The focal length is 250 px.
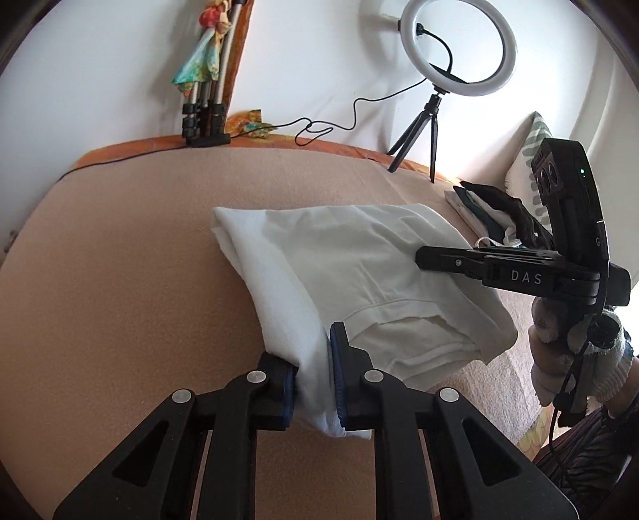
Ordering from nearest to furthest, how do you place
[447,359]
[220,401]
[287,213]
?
[220,401], [447,359], [287,213]

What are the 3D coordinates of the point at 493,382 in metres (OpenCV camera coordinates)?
(0.179, 0.117, 0.177)

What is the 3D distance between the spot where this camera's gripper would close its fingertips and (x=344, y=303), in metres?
0.054

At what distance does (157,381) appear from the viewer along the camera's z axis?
12.3 cm

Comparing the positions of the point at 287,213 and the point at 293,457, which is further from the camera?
the point at 287,213

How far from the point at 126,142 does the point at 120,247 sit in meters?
0.353

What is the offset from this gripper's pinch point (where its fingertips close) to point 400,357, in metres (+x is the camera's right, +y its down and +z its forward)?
(0.063, 0.033, 0.032)

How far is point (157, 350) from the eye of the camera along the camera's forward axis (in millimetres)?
138

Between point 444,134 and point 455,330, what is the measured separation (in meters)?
0.613

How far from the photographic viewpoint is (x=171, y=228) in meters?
0.216

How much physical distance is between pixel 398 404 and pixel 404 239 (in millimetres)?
168

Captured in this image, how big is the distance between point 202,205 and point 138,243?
3.39 inches

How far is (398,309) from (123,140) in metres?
0.579

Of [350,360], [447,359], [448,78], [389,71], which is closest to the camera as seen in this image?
[350,360]

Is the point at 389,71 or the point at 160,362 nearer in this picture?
the point at 160,362

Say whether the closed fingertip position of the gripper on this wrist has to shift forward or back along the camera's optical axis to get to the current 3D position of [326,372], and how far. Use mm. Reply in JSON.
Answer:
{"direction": "back", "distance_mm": 31}

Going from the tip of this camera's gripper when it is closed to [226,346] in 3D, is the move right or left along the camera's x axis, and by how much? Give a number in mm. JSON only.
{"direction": "left", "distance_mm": 61}

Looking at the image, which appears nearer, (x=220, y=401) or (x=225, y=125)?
(x=220, y=401)

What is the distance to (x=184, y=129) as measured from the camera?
1.100 feet

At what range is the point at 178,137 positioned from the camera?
0.381m

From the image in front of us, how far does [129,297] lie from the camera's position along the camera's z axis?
15.6cm

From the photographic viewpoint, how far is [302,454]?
117mm

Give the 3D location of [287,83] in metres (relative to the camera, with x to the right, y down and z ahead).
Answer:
(-0.053, -0.355, 0.381)

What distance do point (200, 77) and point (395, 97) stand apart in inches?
16.39

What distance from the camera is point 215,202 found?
25.9 centimetres

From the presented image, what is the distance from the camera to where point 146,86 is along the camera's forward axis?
11.32 inches

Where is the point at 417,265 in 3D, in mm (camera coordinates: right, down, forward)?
(88, 0, 197)
